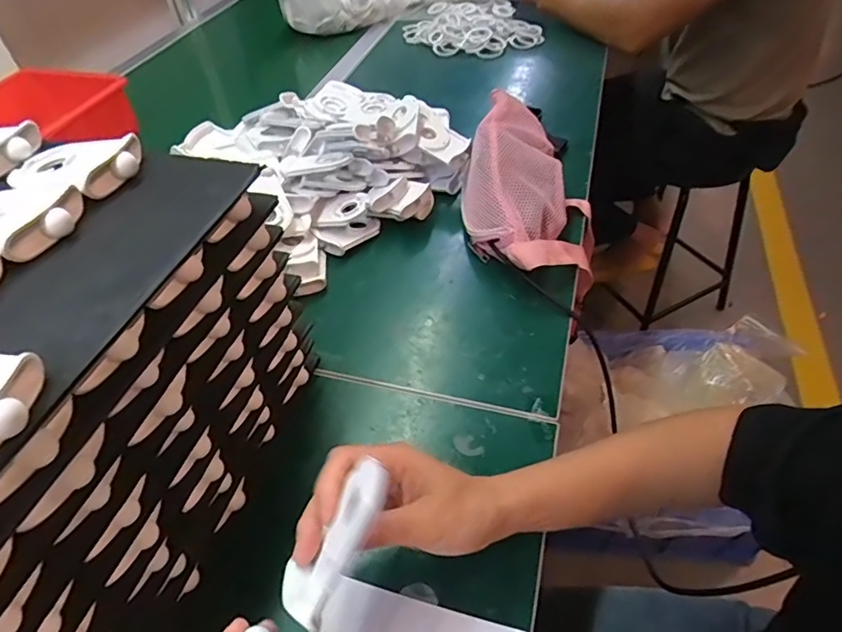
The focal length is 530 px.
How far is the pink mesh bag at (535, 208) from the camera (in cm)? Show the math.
Edge pixels: (495, 90), (578, 300)
True size ~ 27.2 cm
Size in the image = sqrt((578 - 495)**2 + (300 - 90)**2) = 226 px
Depth = focal length * true size / size in the image = 530 * 27.2 / 226 = 63.8 cm
